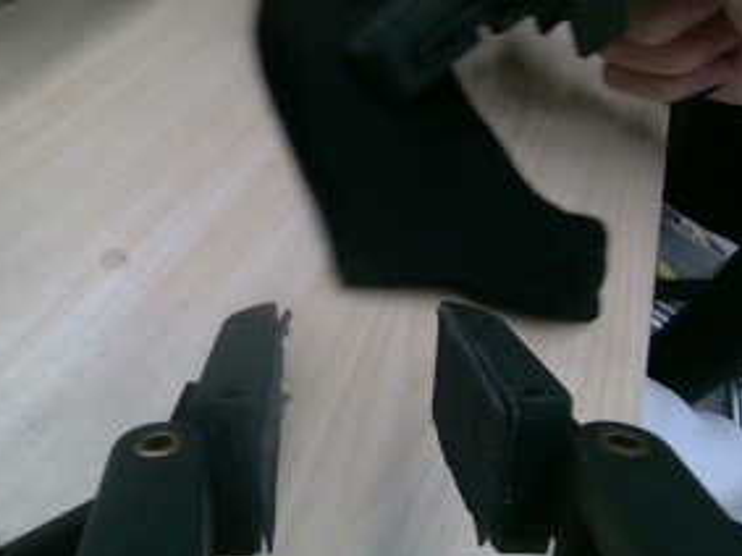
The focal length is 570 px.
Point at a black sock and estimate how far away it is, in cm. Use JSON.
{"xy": [436, 218], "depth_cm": 18.2}
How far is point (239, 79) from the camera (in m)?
0.186
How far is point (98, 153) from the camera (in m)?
0.152
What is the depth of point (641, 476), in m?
0.064
